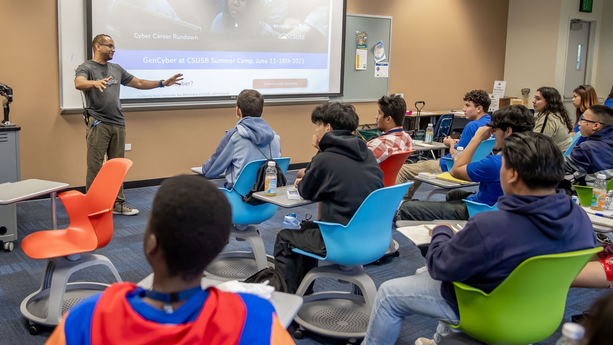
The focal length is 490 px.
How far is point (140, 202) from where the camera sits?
16.9 feet

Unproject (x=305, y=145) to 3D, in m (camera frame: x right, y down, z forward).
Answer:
(-0.02, -0.38, 7.05)

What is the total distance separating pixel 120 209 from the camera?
476cm

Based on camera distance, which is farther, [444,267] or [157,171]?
[157,171]

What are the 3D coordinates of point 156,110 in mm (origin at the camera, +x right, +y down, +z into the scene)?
(-1712, -707, 5621)

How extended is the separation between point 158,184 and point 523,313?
16.2ft

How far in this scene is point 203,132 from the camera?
6.04 meters

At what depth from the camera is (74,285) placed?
297 cm

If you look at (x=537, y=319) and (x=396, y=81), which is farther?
(x=396, y=81)

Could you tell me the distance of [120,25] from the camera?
515cm

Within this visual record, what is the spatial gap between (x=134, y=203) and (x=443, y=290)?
4.02 meters

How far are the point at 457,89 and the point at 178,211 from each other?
27.6 ft

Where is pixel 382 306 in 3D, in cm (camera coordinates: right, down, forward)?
(31, 55, 200)

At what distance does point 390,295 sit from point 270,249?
6.81 feet

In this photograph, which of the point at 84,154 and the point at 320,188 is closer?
the point at 320,188

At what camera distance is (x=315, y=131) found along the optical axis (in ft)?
22.8

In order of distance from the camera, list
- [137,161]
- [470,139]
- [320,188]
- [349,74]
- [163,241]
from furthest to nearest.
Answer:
1. [349,74]
2. [137,161]
3. [470,139]
4. [320,188]
5. [163,241]

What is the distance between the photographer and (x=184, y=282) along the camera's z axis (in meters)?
1.03

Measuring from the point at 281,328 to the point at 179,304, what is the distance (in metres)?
0.23

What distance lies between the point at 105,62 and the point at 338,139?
10.2 ft

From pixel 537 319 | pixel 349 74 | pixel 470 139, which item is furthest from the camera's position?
pixel 349 74

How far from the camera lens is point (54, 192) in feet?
9.31

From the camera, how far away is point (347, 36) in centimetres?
702
